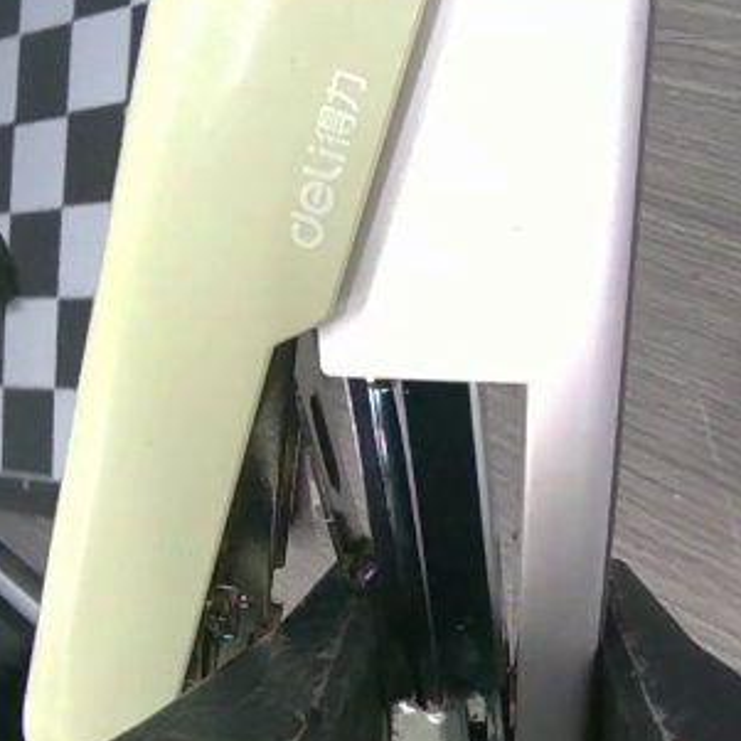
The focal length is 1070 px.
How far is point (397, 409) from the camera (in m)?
0.103
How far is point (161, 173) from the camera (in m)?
0.088
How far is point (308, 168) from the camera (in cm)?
8.7
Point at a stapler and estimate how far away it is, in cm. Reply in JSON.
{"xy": [370, 235], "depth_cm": 9.2}
